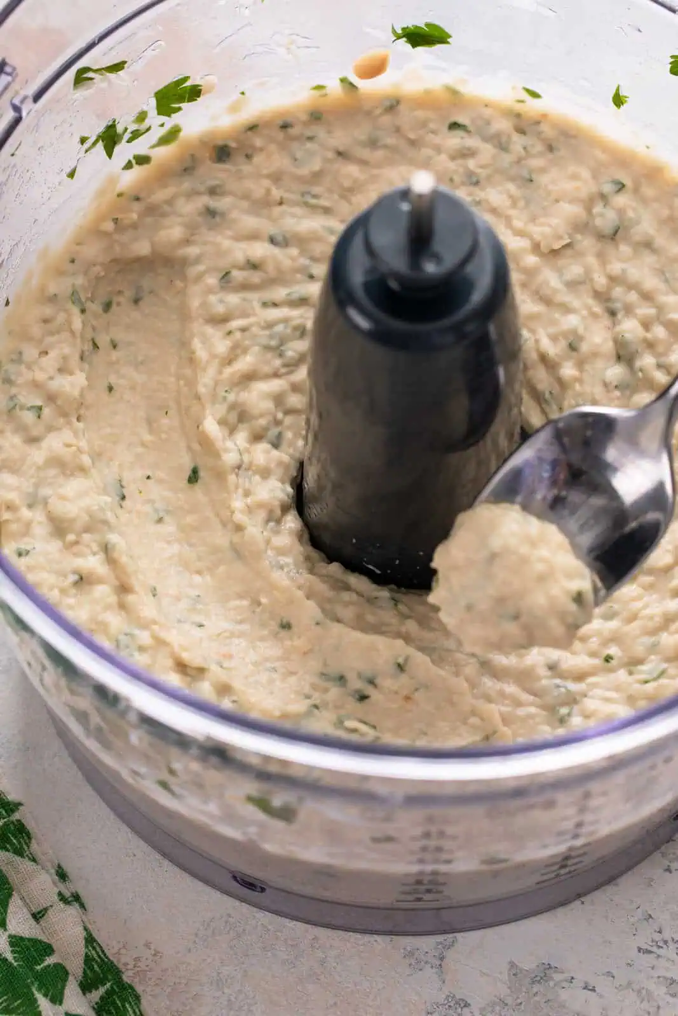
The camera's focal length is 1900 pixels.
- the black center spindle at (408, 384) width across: 4.4 centimetres
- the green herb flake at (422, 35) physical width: 0.7 centimetres
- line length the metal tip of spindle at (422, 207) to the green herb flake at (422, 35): 17.0 centimetres
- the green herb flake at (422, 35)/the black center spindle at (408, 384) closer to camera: the black center spindle
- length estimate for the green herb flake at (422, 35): 1.6 centimetres
